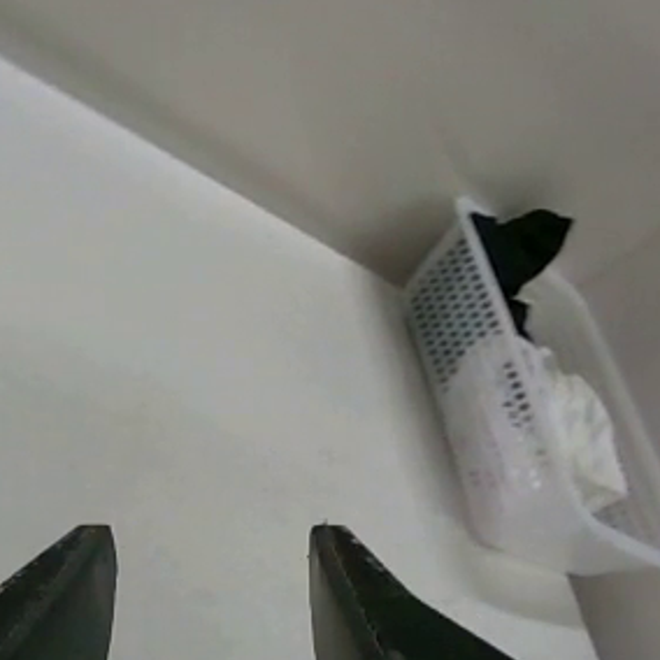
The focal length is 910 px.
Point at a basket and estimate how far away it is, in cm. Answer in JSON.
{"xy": [524, 503], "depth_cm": 71.6}
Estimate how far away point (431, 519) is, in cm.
72.2
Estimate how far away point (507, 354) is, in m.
0.746
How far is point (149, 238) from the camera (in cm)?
62.7
